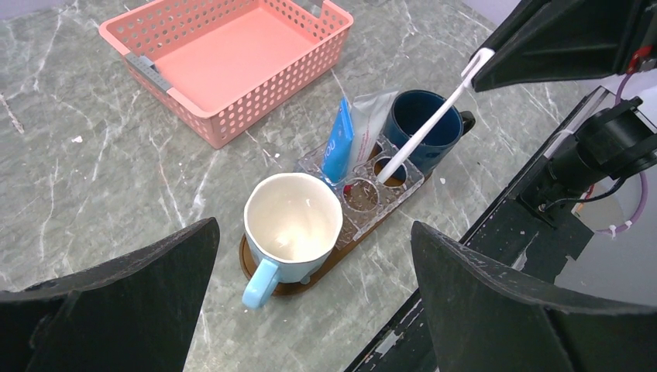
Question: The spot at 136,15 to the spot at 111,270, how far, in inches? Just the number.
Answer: 19.2

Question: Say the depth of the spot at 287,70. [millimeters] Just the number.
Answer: 457

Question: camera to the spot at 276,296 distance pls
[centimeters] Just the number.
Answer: 38.0

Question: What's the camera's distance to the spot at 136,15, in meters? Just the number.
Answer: 0.450

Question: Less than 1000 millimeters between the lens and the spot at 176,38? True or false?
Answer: True

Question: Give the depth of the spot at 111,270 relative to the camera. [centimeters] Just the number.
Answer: 8.6

